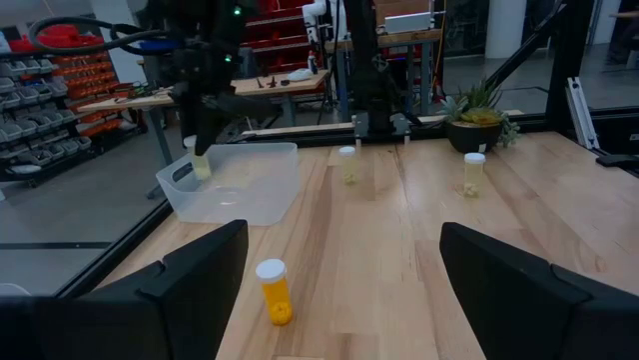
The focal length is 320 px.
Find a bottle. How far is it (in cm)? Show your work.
Pixel: (272, 268)
Edges: (265, 295), (288, 288)
Span in pixels = √((288 - 265)² + (295 - 288)²) = 24 px
Physical span ≈ 2.1 cm
Depth = focal length × physical span / span in pixels = 320 × 2.1 / 24 = 28.0 cm
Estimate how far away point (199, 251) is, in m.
0.079
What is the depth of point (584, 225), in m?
0.388
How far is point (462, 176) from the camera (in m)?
0.537
